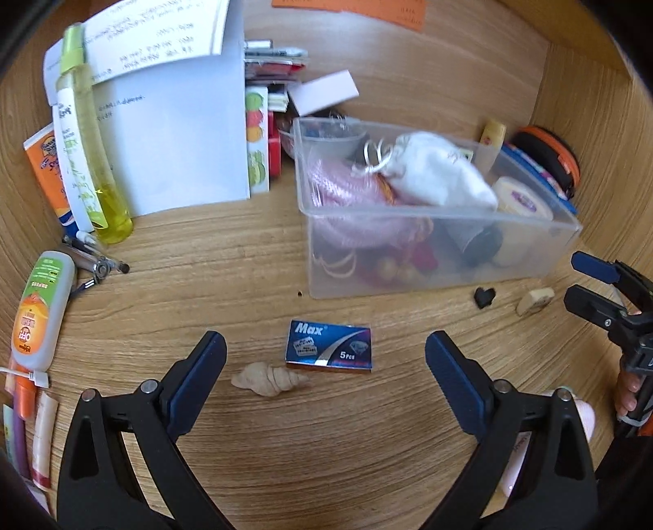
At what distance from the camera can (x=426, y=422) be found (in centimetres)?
10.9

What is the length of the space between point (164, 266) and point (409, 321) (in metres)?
0.18

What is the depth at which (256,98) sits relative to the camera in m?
0.17

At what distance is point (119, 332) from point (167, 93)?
0.18m

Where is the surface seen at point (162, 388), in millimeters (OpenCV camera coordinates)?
(-53, 40, 61)

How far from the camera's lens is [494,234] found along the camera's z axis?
0.13 metres

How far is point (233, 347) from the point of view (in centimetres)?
13.2

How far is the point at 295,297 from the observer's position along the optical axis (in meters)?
0.16

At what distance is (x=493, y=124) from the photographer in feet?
1.01

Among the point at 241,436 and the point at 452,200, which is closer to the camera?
the point at 241,436

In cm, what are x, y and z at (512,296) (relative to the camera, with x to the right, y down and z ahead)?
(16.5, 2.8, 17.7)

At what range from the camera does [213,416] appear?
0.336 feet

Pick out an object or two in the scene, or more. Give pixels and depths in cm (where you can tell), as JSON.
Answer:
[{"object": "tan eraser block", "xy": [535, 301], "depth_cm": 14.8}, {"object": "small black heart", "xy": [485, 297], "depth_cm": 16.3}, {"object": "white pouch", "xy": [437, 171], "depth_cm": 14.2}, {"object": "yellow spray bottle", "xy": [88, 139]}, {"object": "beige shell", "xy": [269, 378], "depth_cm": 11.4}, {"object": "clear plastic bin", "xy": [441, 261]}]

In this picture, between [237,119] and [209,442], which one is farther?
[237,119]

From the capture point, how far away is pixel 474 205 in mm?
122

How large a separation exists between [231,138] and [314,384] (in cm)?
19.7

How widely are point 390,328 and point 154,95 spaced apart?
0.818ft

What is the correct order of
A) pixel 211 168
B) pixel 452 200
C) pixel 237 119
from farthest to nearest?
pixel 211 168 → pixel 237 119 → pixel 452 200
